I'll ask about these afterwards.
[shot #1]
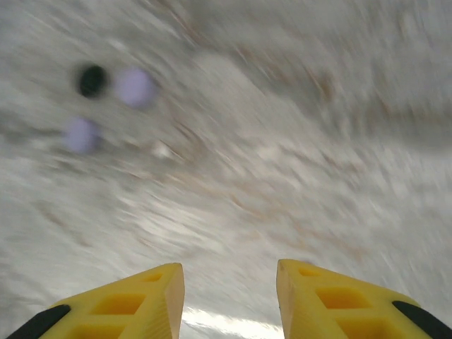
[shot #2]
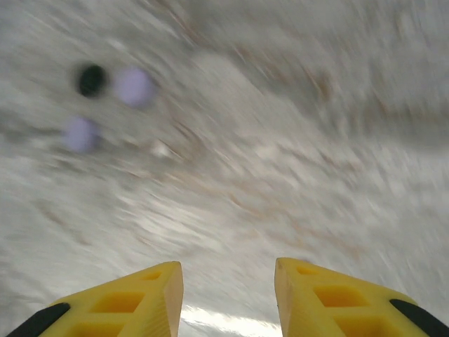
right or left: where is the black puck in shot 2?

left

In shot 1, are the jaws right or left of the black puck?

right

